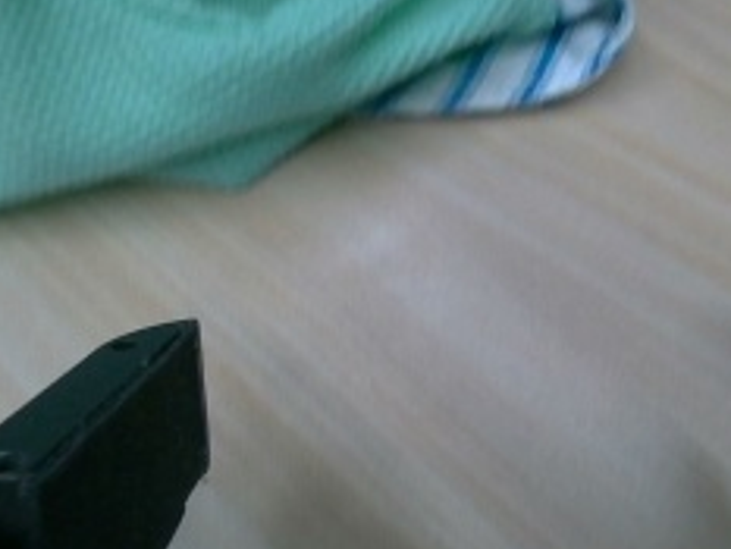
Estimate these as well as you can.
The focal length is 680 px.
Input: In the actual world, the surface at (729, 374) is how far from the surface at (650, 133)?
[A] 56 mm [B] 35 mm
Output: [A] 56 mm
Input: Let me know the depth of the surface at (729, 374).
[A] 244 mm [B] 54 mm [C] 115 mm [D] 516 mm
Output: [C] 115 mm
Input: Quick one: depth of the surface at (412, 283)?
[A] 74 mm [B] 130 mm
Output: [B] 130 mm
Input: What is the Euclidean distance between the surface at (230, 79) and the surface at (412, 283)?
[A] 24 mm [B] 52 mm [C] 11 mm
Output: [B] 52 mm
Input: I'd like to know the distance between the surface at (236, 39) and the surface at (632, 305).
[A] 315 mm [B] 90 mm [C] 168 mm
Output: [B] 90 mm
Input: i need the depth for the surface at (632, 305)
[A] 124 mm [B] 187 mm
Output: [A] 124 mm
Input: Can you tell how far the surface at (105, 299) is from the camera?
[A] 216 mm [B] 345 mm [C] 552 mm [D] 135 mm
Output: [D] 135 mm
